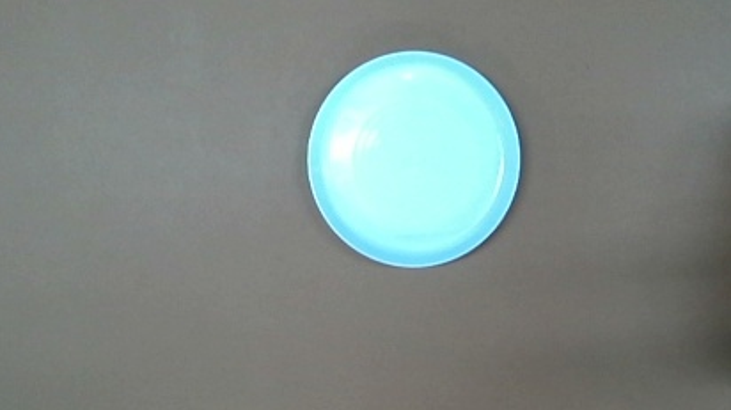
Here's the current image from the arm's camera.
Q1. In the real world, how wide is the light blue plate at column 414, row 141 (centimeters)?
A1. Around 18.4 centimeters, I'd say.

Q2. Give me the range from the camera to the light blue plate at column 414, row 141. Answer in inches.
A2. Looks like 23.9 inches.

